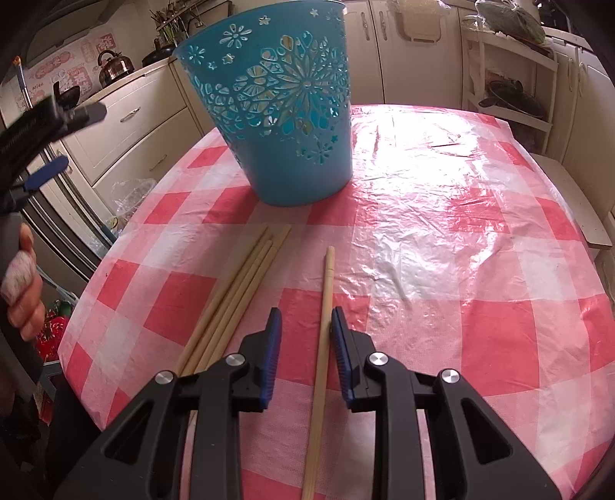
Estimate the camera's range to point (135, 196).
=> 83.0 cm.
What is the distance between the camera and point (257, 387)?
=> 7.0 cm.
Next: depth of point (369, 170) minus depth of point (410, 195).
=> 3.2 cm.
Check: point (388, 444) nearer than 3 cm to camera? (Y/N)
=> N.
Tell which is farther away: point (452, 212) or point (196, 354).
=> Point (452, 212).
